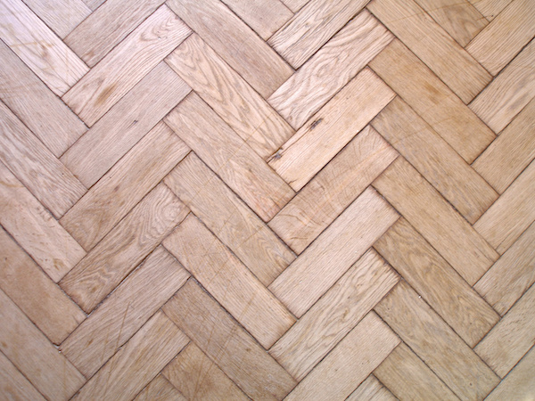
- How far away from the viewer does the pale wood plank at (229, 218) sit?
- roughly 821 mm
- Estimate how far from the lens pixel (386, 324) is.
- roughly 814 mm
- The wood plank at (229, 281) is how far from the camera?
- roughly 813 mm
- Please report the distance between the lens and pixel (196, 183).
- roughly 825 mm
